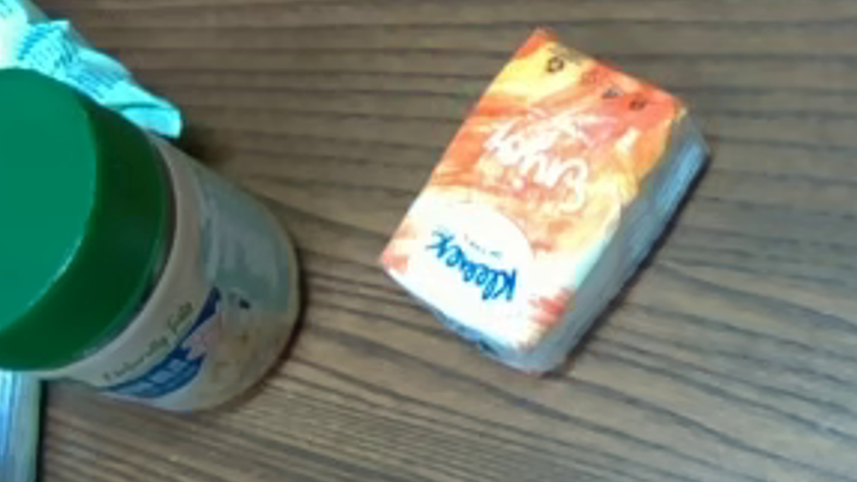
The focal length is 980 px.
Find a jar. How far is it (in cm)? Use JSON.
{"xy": [73, 261], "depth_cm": 20.4}
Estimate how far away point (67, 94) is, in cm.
21.2
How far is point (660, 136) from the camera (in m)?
0.23
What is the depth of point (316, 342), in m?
0.28
